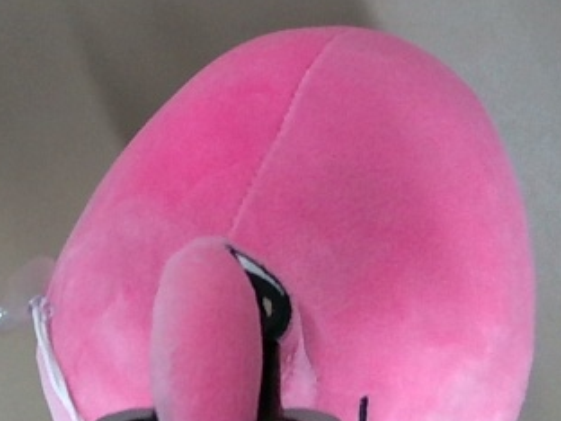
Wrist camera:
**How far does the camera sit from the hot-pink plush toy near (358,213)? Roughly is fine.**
Roughly 19 centimeters from the viewpoint.

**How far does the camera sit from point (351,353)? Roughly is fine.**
Roughly 18 centimeters from the viewpoint.

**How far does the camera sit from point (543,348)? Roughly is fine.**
Roughly 46 centimeters from the viewpoint.

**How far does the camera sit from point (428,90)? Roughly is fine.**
Roughly 21 centimeters from the viewpoint.

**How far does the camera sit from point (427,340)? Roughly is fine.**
Roughly 18 centimeters from the viewpoint.

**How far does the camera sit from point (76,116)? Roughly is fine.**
Roughly 48 centimeters from the viewpoint.

